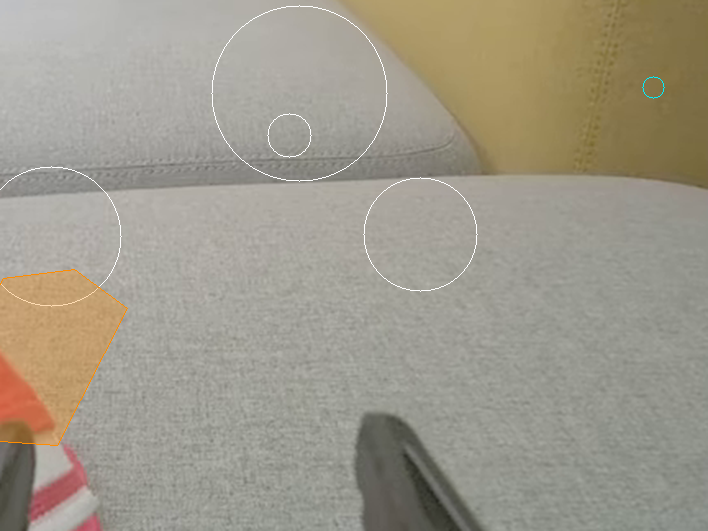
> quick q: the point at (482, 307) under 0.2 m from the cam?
no
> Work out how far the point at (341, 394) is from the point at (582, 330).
0.105 m or so.
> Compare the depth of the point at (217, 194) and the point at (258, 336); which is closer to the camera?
The point at (258, 336), I think.
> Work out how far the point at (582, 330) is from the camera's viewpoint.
Estimated at 0.325 m.
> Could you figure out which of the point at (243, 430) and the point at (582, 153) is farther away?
The point at (582, 153) lies farther out.
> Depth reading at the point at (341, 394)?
About 0.269 m.
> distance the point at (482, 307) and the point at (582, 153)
Close to 0.340 m.
